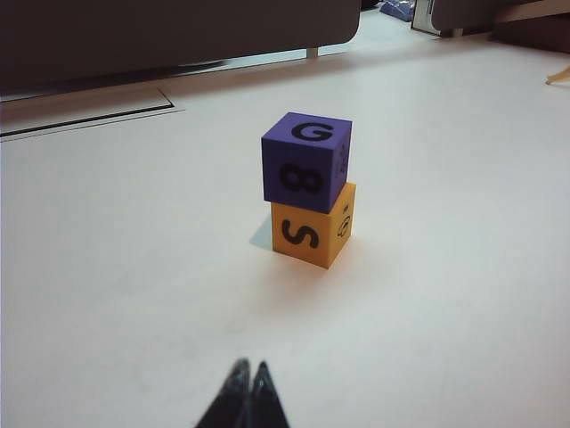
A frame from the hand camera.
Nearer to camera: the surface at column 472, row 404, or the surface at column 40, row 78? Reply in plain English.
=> Between the surface at column 472, row 404 and the surface at column 40, row 78, the one closer to the camera is the surface at column 472, row 404.
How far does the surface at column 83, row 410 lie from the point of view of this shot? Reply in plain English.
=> Measured from the camera, the surface at column 83, row 410 is 8.7 in away.
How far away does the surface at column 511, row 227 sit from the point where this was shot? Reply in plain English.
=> The surface at column 511, row 227 lies at roughly 14.1 in from the camera.
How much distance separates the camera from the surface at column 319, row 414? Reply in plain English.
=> The surface at column 319, row 414 lies at roughly 8.7 in from the camera.
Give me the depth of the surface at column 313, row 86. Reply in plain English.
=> The image puts the surface at column 313, row 86 at a depth of 26.5 in.
